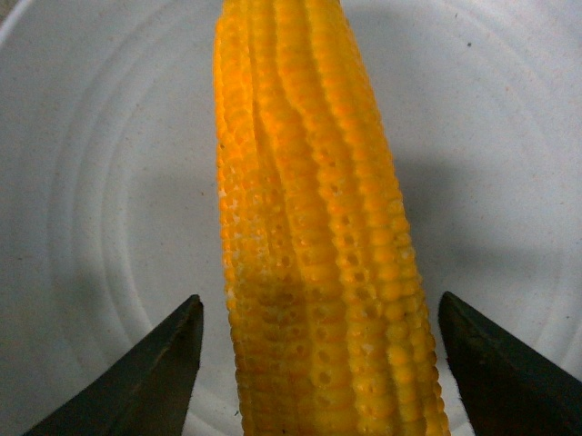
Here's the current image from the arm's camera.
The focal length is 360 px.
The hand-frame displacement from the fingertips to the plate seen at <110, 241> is 7.0 cm left, 0.2 cm up and 2.8 cm forward.
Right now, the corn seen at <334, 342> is 2.2 cm from the gripper tips.
